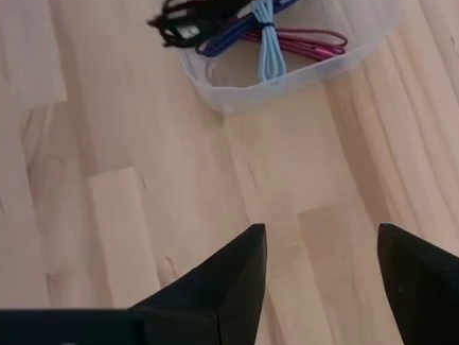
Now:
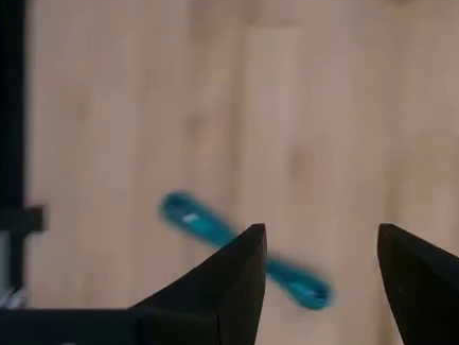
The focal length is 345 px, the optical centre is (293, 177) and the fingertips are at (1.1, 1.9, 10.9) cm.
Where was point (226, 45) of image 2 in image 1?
[71, 198]
